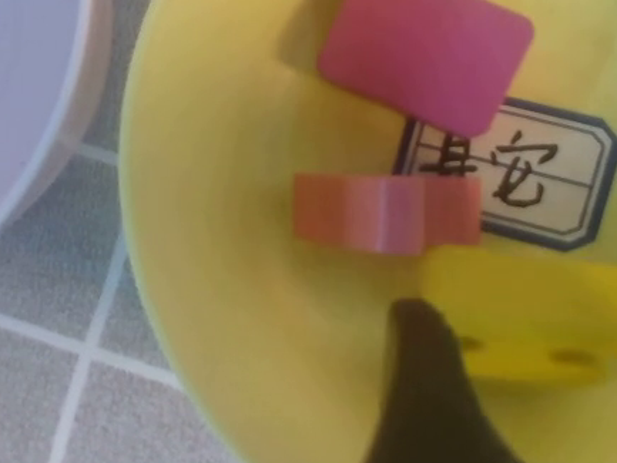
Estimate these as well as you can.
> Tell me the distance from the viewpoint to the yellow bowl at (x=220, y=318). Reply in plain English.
From where the picture was taken, the yellow bowl at (x=220, y=318) is about 0.142 m away.
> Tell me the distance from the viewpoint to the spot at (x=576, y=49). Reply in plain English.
From where the picture was taken, the spot at (x=576, y=49) is about 0.162 m away.
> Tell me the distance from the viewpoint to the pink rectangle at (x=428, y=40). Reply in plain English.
From where the picture was taken, the pink rectangle at (x=428, y=40) is about 0.152 m away.
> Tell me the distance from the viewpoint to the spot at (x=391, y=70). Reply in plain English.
From where the picture was taken, the spot at (x=391, y=70) is about 0.153 m away.
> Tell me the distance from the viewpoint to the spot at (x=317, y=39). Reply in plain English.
From where the picture was taken, the spot at (x=317, y=39) is about 0.163 m away.
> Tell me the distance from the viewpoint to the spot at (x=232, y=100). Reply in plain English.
From where the picture was taken, the spot at (x=232, y=100) is about 0.157 m away.
